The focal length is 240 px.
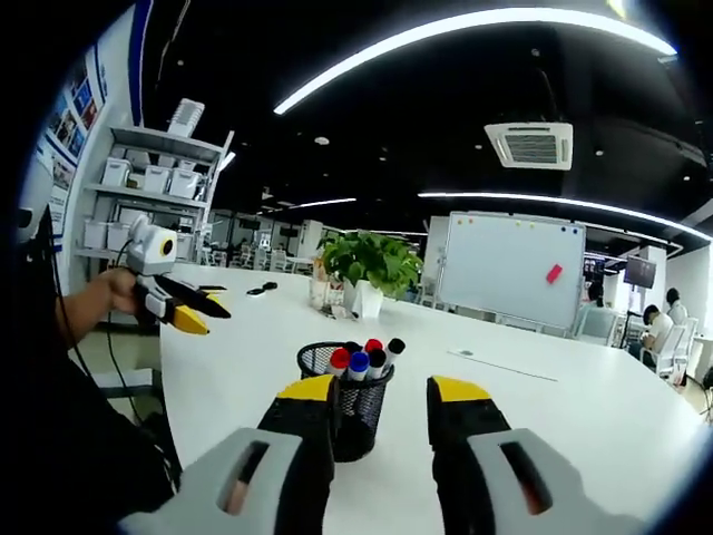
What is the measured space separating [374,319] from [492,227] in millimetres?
975

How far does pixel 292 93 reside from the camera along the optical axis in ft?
6.09

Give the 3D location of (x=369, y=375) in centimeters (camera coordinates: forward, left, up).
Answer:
(16.9, 0.3, -7.9)

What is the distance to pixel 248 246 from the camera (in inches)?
220.07

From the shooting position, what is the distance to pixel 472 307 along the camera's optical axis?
1339mm

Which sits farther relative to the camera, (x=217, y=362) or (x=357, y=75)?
(x=357, y=75)

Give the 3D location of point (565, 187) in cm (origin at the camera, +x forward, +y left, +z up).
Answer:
(262.2, -305.2, 134.1)

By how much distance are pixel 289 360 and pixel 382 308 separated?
27.30 inches

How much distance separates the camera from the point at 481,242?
133.5 cm

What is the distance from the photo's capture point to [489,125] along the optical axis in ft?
5.85

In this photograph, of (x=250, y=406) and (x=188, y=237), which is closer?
(x=250, y=406)

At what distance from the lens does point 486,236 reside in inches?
51.90

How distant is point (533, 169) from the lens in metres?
2.59

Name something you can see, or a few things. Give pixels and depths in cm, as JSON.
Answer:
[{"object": "pen holder", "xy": [358, 412], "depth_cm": 16.8}, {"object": "whiteboard markers", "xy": [362, 360], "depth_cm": 15.9}]

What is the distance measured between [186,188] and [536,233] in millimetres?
2705

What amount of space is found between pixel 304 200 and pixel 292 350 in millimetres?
5558

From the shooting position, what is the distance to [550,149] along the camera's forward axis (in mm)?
1732

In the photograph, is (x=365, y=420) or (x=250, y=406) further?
(x=250, y=406)
